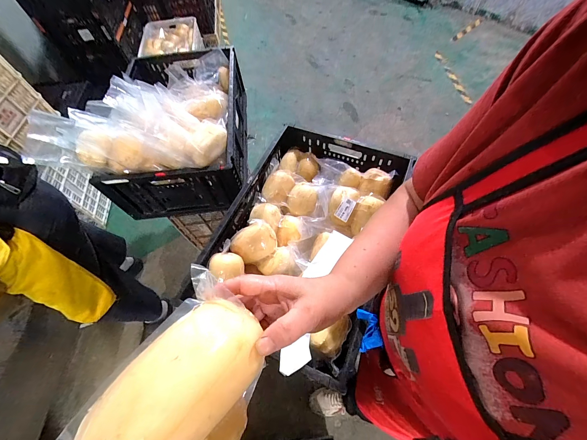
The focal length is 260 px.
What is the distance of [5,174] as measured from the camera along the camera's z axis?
625 mm

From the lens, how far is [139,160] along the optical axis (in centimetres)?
69.6

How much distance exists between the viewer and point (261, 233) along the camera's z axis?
0.640 m

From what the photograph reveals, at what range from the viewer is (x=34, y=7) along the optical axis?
1.441 m

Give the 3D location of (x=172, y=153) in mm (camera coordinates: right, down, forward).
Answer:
(-309, -170, 669)

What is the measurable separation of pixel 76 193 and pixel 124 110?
3.241 ft

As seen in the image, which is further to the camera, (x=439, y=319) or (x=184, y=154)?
(x=184, y=154)

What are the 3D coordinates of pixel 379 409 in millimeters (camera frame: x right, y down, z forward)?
(195, 430, 593)

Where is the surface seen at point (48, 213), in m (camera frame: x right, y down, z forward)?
(-0.692, -0.019, 0.738)

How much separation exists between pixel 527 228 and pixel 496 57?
2.546 m

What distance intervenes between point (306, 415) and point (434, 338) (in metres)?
1.115

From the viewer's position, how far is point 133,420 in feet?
0.549

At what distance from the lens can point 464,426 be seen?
0.666ft

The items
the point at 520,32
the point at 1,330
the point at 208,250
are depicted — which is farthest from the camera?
the point at 520,32

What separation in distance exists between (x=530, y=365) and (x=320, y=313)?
0.150m

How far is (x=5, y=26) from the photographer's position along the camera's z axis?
5.242 feet

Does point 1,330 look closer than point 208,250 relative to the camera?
No

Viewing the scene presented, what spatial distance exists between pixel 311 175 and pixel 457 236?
23.58 inches

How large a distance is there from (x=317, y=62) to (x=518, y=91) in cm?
231.1

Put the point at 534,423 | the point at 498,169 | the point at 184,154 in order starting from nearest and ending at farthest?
the point at 534,423, the point at 498,169, the point at 184,154

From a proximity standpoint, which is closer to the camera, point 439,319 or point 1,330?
point 439,319

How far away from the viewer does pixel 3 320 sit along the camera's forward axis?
93.8cm

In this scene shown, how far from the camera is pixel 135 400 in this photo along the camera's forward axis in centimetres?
17.4
